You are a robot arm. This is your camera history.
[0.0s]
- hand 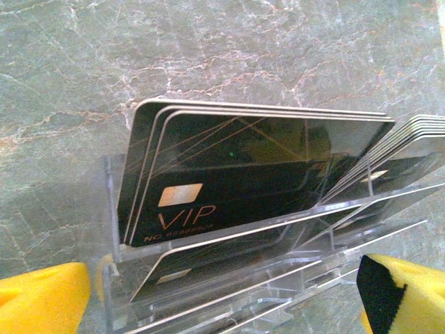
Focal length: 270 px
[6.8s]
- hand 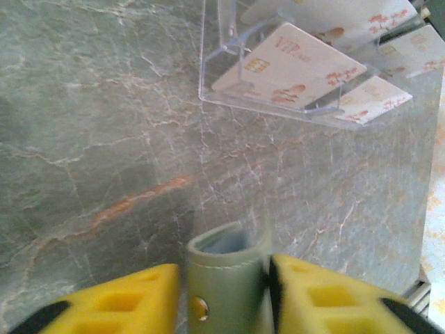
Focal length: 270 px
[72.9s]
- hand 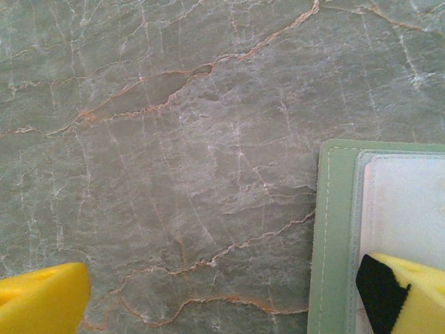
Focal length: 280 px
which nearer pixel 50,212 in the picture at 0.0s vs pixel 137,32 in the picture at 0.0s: Pixel 50,212 in the picture at 0.0s
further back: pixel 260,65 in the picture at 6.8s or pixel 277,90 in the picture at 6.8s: Pixel 277,90 in the picture at 6.8s
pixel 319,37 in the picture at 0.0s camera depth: 265 mm
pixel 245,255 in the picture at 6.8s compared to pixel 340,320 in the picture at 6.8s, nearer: Pixel 340,320 in the picture at 6.8s
